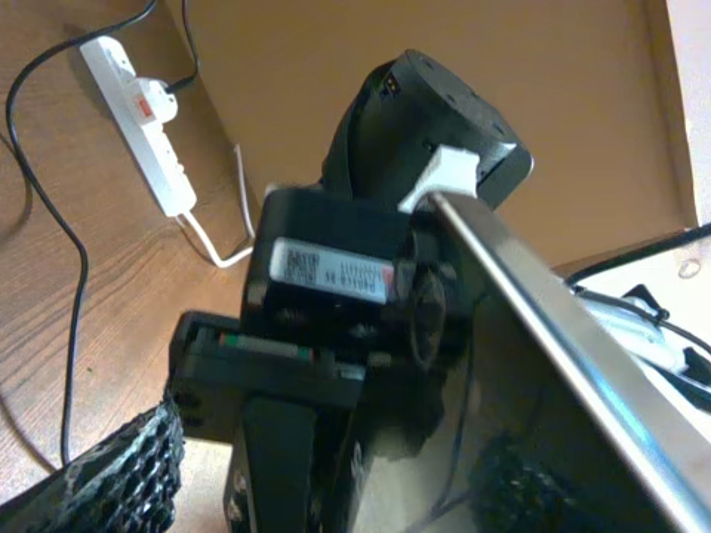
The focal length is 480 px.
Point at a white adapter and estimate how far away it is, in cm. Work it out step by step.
Location: (144, 105)
Opposite edges: (123, 134), (177, 107)
Size in pixels = √((177 - 123)² + (134 - 107)²) = 60 px
Physical size ≈ 6.8 cm
Depth = focal length × physical size / size in pixels = 480 × 6.8 / 60 = 54.4 cm
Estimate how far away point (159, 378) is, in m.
0.445
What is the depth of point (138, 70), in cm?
63.1
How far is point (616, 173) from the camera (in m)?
0.839
